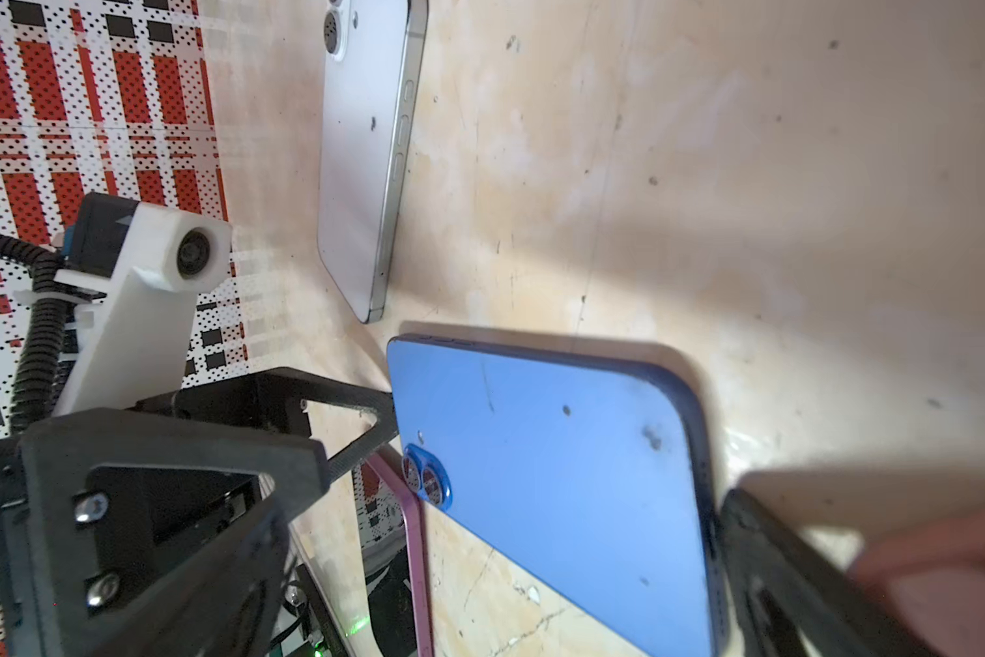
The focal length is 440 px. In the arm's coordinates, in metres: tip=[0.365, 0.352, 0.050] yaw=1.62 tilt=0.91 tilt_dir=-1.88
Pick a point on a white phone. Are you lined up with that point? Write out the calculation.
White phone: pixel (366, 131)
Where the gripper would land if lowered straight down: (594, 461)
Error right in the picture ≈ -0.116 m
Error up in the picture ≈ 0.088 m
Picture right, in the arm's axes = (cos(yaw), sin(yaw)) = (cos(1.62), sin(1.62)) = (-0.049, 0.999)
Picture up, in the arm's axes = (-sin(yaw), cos(yaw)) = (-0.999, -0.049)
Move = error right × picture right + error up × picture up = -0.116 × (-0.049, 0.999) + 0.088 × (-0.999, -0.049) = (-0.082, -0.120) m
Goal = tip + move = (0.365, 0.352) + (-0.082, -0.120) = (0.283, 0.232) m
Distance to move = √((-0.082)² + (-0.120)²) = 0.145 m
Lined up (within 0.02 m)? 0.145 ≥ 0.02, so no
